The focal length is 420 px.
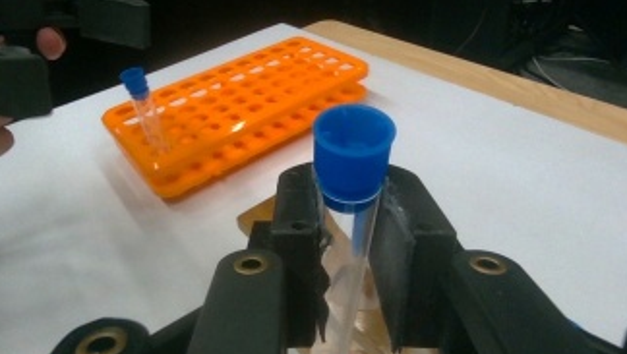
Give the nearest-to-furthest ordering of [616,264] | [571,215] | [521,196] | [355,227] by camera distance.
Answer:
[355,227], [616,264], [571,215], [521,196]

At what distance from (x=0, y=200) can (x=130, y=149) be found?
0.499 ft

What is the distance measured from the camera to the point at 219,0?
1203 millimetres

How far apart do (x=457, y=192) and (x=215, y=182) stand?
8.11 inches

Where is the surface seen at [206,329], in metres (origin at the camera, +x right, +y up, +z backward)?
(-0.014, -0.020, -0.054)

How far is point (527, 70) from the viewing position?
1.801 metres

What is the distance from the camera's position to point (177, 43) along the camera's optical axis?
1.128 m

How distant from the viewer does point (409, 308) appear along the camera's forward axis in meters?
0.079

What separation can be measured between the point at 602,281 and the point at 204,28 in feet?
3.779

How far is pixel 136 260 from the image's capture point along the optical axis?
31.1 centimetres

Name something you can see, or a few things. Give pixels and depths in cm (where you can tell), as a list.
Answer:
- wooden rack (260,213)
- tube (349,236): 8.4 cm

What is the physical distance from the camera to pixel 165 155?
33.0 cm

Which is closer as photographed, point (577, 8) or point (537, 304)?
point (537, 304)

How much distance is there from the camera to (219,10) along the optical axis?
121.4 centimetres

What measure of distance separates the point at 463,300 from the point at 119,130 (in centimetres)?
36.5

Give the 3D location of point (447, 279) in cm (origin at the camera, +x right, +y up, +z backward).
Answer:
(2.4, -1.8, -7.5)

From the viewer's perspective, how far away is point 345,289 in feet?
0.301

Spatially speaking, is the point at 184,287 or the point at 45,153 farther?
the point at 45,153
